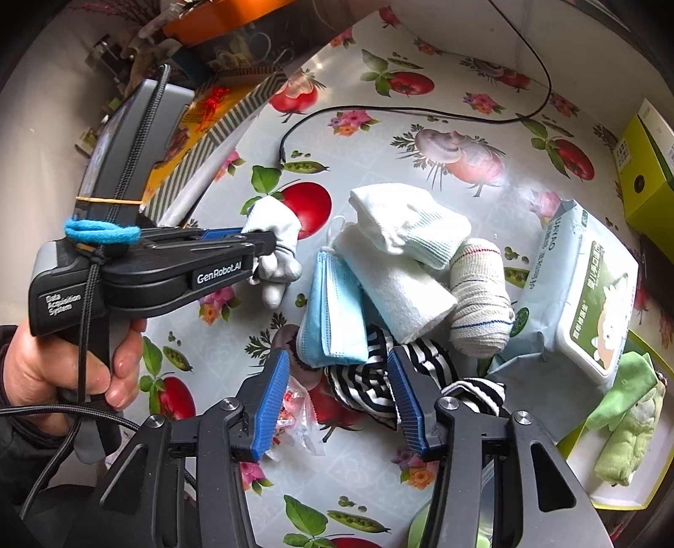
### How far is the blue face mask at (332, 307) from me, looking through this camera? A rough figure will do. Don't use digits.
one hundred seventy-eight millimetres

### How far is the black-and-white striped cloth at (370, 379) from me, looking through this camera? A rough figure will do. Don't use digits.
one hundred seventy-six millimetres

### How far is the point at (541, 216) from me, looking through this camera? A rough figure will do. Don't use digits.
one hundred eighty-six millimetres

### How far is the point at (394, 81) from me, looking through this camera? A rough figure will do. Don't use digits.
two hundred seventy-five millimetres

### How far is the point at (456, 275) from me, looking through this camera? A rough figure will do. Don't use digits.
one hundred sixty-six millimetres

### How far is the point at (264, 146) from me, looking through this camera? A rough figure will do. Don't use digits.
two hundred eighty-one millimetres

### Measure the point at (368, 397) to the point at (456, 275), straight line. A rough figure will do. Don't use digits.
one hundred five millimetres

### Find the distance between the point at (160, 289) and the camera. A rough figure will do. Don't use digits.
eighty-four millimetres

